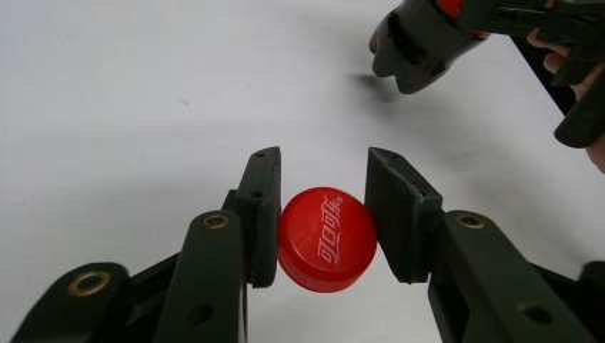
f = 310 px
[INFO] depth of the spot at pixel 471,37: 20.4 centimeters
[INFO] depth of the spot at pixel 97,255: 13.5 centimeters
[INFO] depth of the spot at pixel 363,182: 22.5 centimeters
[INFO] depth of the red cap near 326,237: 8.8 centimeters
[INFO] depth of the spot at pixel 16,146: 13.7 centimeters
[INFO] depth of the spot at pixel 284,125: 21.2 centimeters
